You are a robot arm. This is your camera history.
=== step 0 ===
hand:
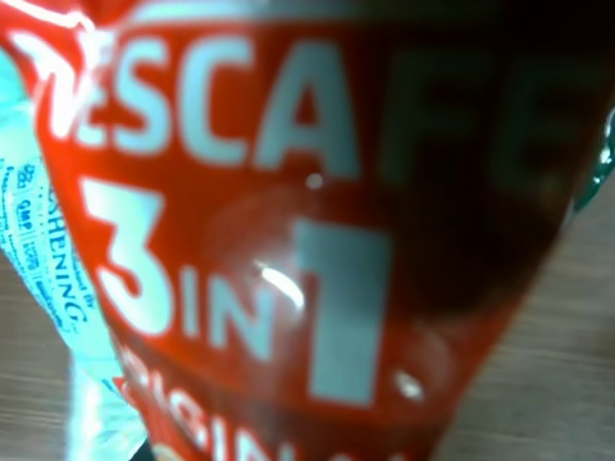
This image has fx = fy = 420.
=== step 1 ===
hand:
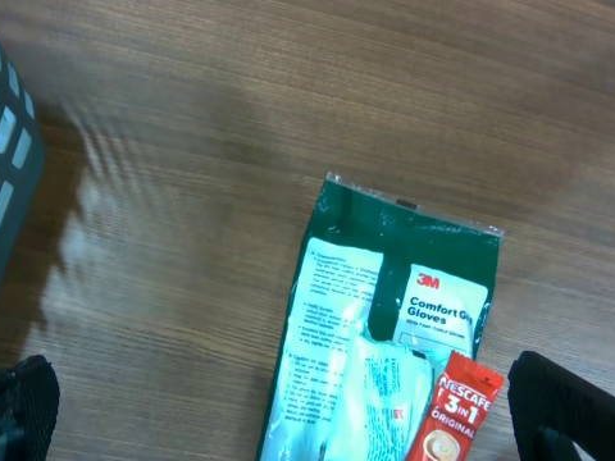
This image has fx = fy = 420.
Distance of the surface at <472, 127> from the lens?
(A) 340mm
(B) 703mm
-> A
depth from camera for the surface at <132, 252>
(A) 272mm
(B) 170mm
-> A
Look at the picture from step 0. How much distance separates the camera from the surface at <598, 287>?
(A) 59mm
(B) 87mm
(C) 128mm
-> C
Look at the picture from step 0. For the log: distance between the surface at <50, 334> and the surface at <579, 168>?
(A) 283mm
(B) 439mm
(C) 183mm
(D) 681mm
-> C
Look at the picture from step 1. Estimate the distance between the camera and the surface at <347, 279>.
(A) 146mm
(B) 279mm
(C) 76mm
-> B
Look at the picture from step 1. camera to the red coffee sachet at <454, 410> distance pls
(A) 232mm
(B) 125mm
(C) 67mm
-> A
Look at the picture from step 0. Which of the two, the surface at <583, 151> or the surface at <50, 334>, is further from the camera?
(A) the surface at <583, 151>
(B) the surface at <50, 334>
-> B
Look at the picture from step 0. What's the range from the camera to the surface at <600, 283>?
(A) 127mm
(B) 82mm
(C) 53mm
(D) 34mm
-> A
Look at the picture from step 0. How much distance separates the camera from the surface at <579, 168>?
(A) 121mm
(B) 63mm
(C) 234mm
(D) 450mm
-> A
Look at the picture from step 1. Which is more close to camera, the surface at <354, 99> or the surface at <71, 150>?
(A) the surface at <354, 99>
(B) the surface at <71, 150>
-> B
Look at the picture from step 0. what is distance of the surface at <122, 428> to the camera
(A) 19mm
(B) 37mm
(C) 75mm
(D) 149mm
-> D
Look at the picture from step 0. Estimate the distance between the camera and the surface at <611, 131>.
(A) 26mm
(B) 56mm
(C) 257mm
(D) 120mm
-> D
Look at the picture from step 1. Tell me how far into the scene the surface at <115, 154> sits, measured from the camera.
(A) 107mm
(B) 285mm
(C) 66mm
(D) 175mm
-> B
